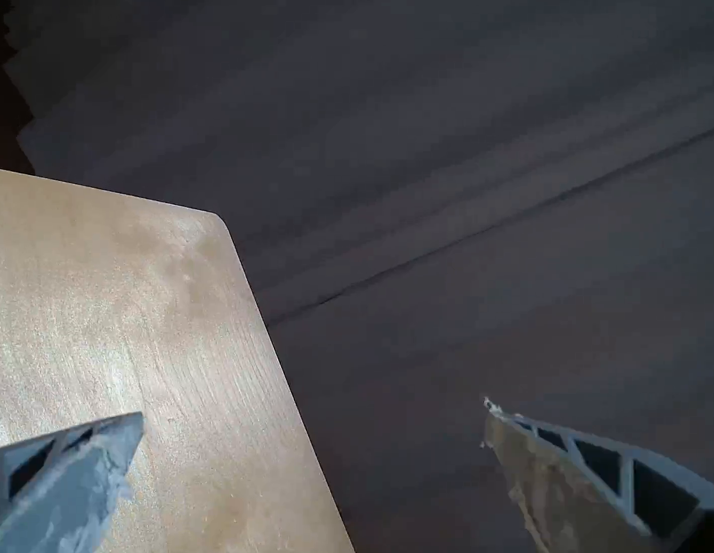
How much distance separates the camera from the surface at (641, 204), in cm? Tell me briefly.
89.7 centimeters or so.
Does the surface at (38, 484) or the surface at (138, 294) sit farther from the camera? Tell me briefly.
The surface at (138, 294), I'd say.
How far away does the surface at (458, 220) sit from the point where this was shot, in cm? Tell me briefly.
Roughly 97.6 centimeters.
How far does the surface at (456, 111) lie from the point of view of this shot, in cm? Tell me briefly.
Maybe 97.9 centimeters.
Can you tell how far the surface at (371, 139) is from the camera, in cm? Tell me briefly.
Somewhere near 101.8 centimeters.
Give me the range from the camera to the surface at (315, 254). Report lengths in cm. Tell me briefly.
Estimated at 104.7 centimeters.
Kindly provide the distance between the surface at (456, 111) and the surface at (315, 254). Report lengths in cm. Tell me briefly.
Roughly 40.9 centimeters.
